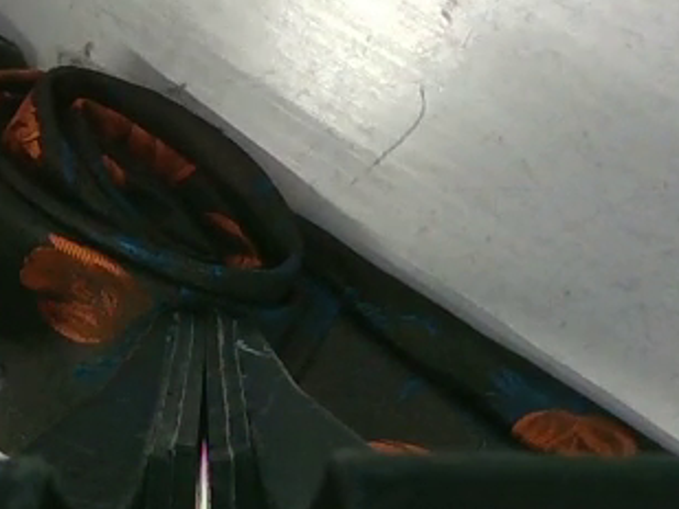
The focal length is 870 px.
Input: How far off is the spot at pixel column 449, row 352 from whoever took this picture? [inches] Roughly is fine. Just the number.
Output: 7
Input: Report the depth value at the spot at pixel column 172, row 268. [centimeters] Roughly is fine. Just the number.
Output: 14
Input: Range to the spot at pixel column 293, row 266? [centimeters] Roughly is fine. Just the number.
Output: 16
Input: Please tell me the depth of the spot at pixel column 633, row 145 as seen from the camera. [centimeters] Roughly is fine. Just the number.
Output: 15
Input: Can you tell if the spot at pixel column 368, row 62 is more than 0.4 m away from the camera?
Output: no
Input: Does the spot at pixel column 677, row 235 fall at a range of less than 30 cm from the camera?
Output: yes
